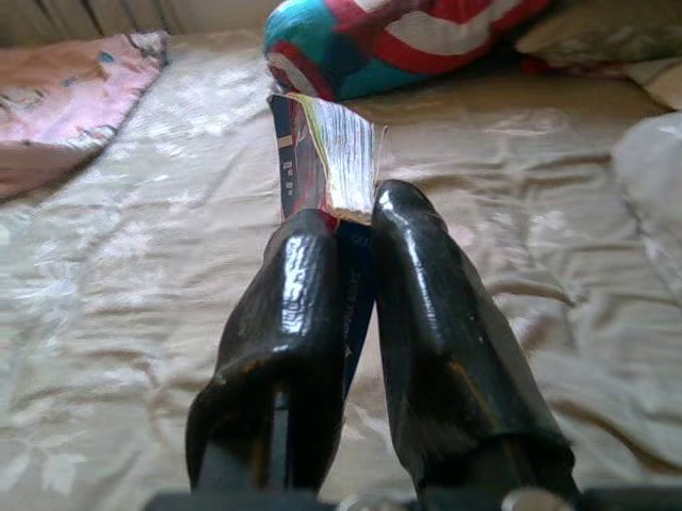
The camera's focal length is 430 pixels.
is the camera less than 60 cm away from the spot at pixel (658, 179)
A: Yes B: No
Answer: A
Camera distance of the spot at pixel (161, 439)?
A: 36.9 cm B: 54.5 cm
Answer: A
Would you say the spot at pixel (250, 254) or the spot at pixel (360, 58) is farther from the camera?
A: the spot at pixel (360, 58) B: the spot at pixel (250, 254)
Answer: A
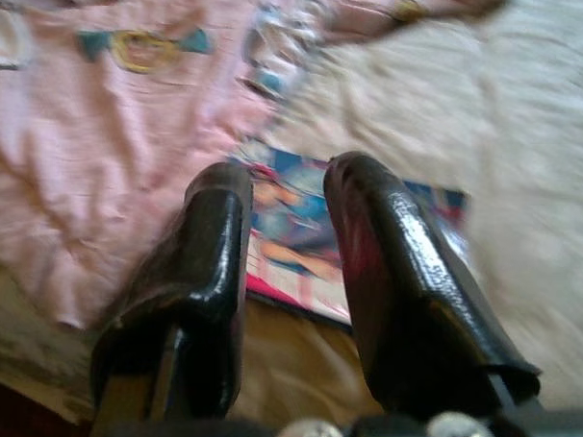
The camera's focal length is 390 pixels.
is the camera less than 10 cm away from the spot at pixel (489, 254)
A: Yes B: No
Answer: B
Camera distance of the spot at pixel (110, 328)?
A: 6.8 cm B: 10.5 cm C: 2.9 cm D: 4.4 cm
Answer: A
